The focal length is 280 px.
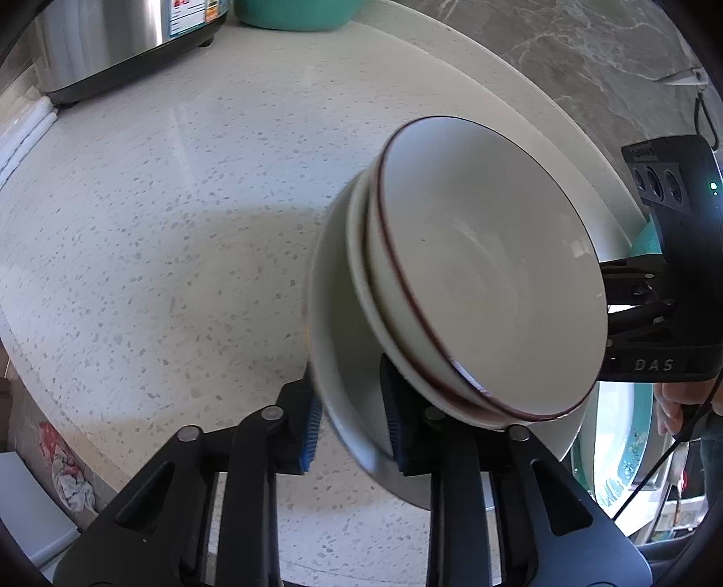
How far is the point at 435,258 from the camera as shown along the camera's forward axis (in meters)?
0.135

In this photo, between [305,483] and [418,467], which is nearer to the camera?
[418,467]

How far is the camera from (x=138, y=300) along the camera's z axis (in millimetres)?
133

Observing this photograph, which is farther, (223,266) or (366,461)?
(223,266)

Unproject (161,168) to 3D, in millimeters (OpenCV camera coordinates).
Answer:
(-155, -101, 157)

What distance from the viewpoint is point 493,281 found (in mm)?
142

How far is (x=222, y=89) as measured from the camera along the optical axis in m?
0.194

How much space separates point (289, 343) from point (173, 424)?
8.8cm

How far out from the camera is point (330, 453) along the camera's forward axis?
14.6cm

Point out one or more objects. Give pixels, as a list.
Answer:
- teal bowl [294,14]
- speckled counter [158,216]
- large plain white bowl [334,325]
- steel rice cooker [113,40]

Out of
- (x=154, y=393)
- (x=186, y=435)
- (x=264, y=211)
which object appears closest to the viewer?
(x=186, y=435)

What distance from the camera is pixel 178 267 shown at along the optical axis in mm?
147

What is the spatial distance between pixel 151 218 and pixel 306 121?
0.155 metres

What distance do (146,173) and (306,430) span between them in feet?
0.715

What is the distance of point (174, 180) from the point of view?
159 mm

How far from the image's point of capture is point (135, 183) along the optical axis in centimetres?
14.6

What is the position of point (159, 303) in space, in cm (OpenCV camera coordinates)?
(-12.3, 0.3, 13.8)

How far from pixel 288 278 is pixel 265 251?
0.92 inches
